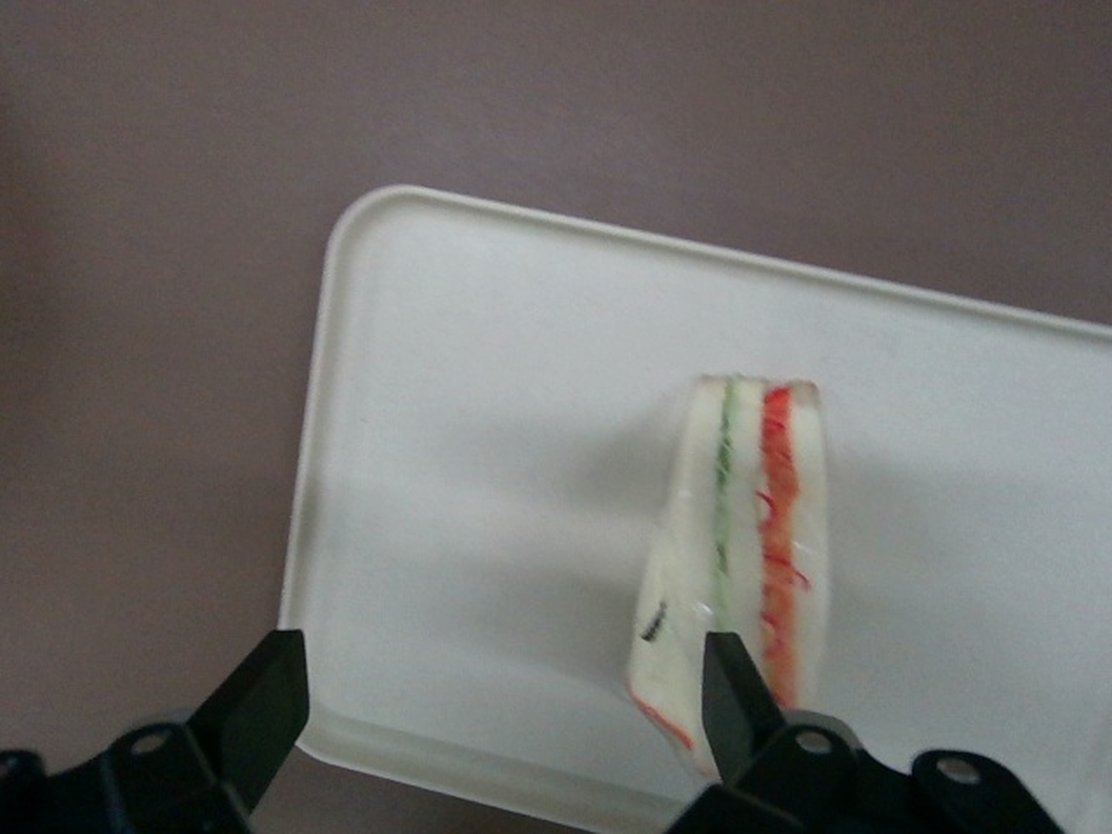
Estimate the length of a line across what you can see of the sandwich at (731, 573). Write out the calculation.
Actual size ≈ 6.4 cm
Endpoints: (645, 563), (829, 586)
Apparent size = sqrt((829 - 645)^2 + (586 - 563)^2) = 185 px
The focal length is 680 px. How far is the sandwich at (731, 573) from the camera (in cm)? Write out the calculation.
Depth = focal length * actual size / apparent size = 680 * 6.4 / 185 = 23.5 cm
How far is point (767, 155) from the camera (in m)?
0.26
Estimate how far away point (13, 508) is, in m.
0.33
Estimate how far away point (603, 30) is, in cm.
26.3
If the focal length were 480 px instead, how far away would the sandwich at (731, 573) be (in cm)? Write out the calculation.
Depth = focal length * actual size / apparent size = 480 * 6.4 / 185 = 16.6 cm
